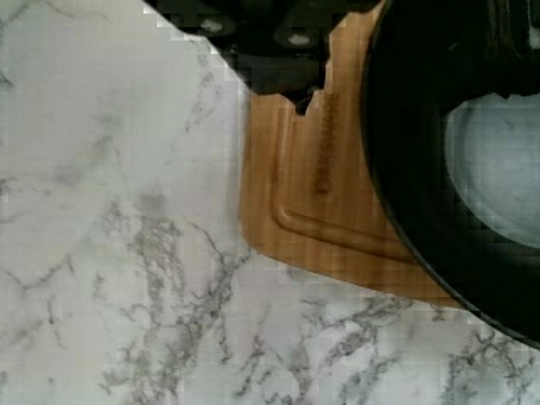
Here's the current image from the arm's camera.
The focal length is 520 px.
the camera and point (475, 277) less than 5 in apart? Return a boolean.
False
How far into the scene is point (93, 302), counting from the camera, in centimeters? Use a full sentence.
The distance between the lens and point (93, 302) is 27.9 cm.
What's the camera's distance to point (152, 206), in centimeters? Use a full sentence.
Point (152, 206) lies at roughly 27.8 cm from the camera.
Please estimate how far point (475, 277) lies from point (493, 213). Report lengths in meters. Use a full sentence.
The direct distance between point (475, 277) and point (493, 213) works out to 0.041 m.
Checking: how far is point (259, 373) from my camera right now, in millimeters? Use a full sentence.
Relative to the camera, point (259, 373) sits at a depth of 259 mm.
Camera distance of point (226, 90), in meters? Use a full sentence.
Point (226, 90) sits 0.277 m from the camera.
